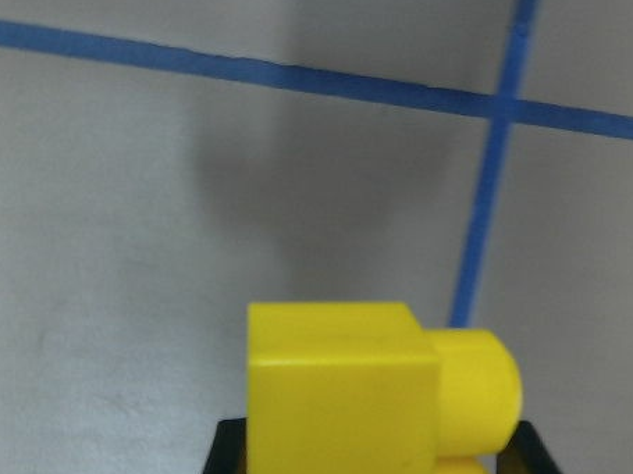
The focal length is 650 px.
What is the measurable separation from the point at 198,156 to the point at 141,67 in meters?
0.041

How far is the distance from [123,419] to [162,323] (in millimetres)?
48

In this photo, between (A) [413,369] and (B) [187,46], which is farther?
(B) [187,46]

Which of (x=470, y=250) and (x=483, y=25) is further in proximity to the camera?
(x=470, y=250)

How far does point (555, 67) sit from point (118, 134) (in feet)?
0.604

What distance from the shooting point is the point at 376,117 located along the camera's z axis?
0.881ft

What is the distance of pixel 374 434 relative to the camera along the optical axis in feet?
0.413

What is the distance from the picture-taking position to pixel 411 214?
0.919 feet

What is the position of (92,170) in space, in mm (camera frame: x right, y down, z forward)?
(-91, -27, 262)

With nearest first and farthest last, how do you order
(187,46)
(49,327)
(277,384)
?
1. (277,384)
2. (187,46)
3. (49,327)

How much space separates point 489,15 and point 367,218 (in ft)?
0.322

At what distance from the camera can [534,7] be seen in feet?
0.865

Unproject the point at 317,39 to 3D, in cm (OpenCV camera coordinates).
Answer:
(0.1, -8.0, 25.8)

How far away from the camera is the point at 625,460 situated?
0.322 meters

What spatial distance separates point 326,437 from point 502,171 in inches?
7.33

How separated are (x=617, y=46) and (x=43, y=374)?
283 mm

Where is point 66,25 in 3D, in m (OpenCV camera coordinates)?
(-0.096, -0.081, 0.248)

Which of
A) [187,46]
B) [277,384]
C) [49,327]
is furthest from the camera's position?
[49,327]

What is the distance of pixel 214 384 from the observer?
290 mm

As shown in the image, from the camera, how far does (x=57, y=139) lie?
0.847 feet

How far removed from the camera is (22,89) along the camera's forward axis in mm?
252

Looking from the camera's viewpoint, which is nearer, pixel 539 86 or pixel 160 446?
pixel 539 86

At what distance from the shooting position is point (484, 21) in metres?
0.263
